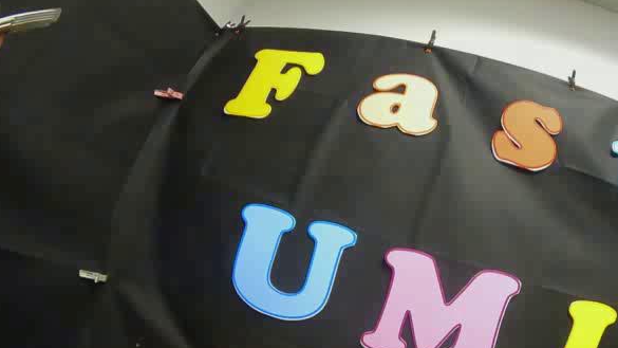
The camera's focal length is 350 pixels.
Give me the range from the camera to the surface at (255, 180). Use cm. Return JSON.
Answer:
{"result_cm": 107.5}
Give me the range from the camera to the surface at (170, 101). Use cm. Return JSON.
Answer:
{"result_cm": 136.5}
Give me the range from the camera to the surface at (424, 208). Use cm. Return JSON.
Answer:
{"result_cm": 84.6}
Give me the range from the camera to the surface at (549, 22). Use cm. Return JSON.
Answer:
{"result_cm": 109.2}
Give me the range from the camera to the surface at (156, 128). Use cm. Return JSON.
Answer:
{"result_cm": 130.9}
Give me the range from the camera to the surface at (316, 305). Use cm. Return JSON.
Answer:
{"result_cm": 84.0}
